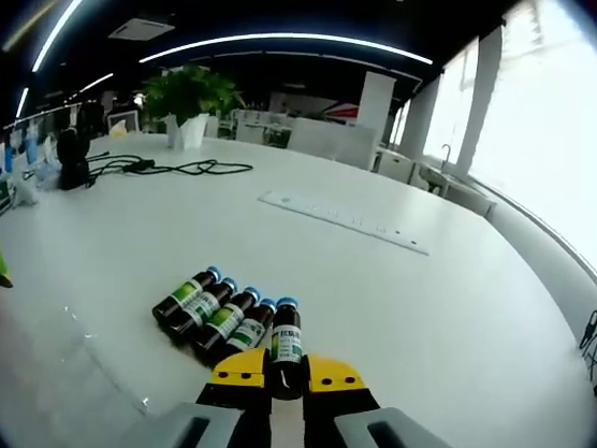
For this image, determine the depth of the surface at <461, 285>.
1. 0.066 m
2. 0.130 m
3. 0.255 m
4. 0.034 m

3. 0.255 m

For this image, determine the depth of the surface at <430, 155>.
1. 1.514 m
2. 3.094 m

2. 3.094 m

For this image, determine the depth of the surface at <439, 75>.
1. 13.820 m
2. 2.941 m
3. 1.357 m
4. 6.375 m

2. 2.941 m

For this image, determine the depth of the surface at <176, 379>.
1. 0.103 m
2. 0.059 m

1. 0.103 m

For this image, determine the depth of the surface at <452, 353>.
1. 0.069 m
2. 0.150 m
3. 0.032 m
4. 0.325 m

2. 0.150 m

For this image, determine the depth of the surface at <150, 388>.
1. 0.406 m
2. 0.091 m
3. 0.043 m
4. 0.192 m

2. 0.091 m

